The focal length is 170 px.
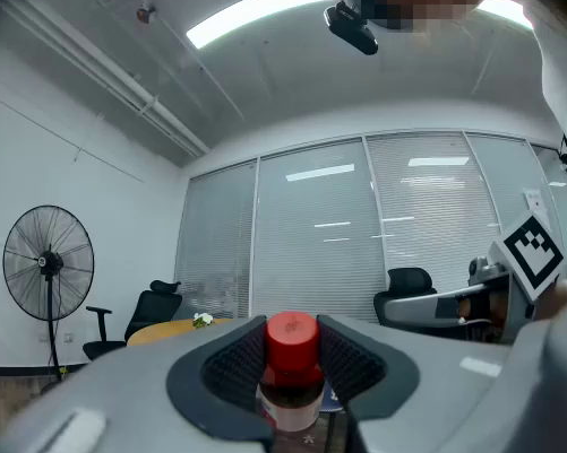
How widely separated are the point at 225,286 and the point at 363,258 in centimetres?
128.8

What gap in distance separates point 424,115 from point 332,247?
220.8 cm

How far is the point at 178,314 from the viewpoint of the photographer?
5.312ft

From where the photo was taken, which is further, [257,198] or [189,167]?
[189,167]

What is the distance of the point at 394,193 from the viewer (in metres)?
1.377

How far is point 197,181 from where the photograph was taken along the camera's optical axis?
96.13 inches

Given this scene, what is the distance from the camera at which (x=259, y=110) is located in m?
2.627

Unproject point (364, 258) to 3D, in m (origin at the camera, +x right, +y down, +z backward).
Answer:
(0.651, 0.252, -1.260)

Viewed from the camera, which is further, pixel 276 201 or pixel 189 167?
pixel 189 167

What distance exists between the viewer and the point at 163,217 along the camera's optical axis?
205.4 centimetres

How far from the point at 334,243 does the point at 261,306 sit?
82.8cm

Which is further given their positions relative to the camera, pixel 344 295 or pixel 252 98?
pixel 252 98

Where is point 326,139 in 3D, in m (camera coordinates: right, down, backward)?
(0.505, -1.055, -1.898)

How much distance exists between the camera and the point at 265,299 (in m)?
1.388

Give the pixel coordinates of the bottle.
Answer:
(291, 376)

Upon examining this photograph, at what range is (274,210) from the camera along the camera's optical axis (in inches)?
68.44

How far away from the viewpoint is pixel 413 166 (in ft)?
4.636

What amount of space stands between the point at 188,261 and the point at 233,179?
1.170m
